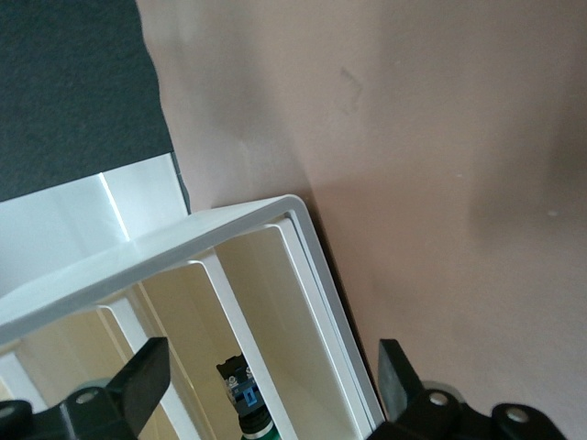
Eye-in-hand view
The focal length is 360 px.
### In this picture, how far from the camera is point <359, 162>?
22.6cm

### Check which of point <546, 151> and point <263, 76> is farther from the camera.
point <263, 76>

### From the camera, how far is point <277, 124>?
29.7cm

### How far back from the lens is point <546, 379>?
16.8cm

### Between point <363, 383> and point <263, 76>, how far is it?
27.8cm

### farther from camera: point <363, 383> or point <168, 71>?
point <168, 71>

